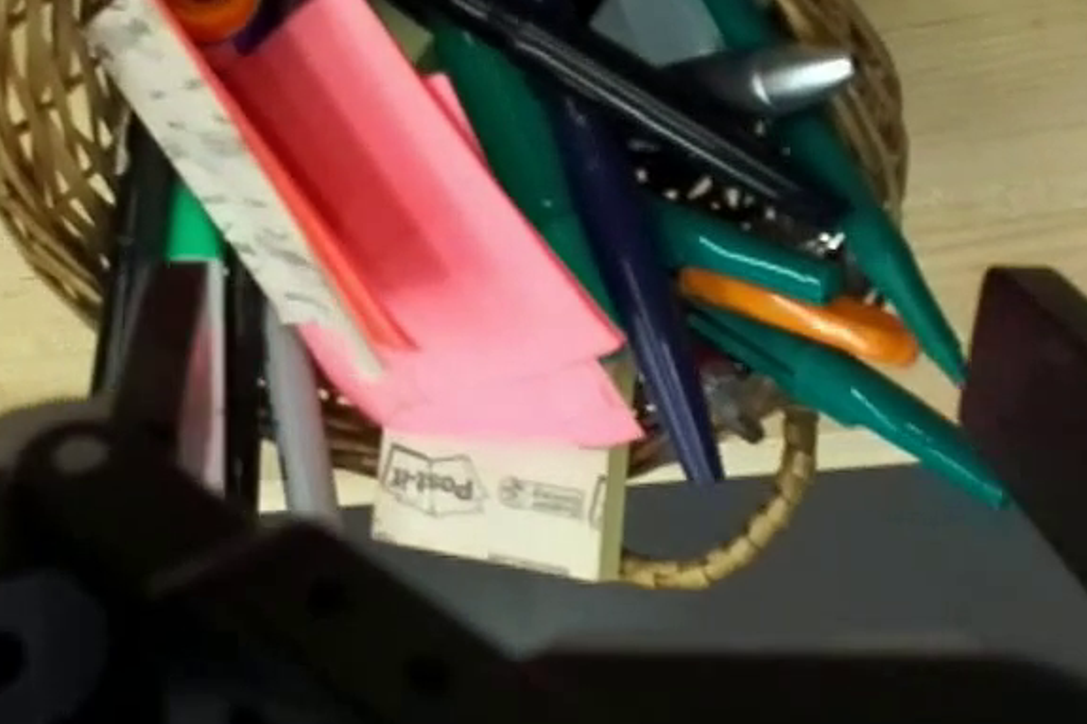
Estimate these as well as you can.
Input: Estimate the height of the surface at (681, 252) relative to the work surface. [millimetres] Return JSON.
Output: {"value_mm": 121}
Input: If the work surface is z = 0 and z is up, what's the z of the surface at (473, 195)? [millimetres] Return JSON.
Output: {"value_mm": 135}
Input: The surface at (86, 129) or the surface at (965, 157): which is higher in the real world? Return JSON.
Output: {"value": "surface at (86, 129)"}
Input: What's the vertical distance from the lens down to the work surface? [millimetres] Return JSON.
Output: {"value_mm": 310}
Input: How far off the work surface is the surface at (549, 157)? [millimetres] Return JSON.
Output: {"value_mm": 115}
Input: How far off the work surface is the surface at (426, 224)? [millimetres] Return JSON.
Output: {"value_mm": 132}
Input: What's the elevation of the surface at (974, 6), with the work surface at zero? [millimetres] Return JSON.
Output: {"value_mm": 0}
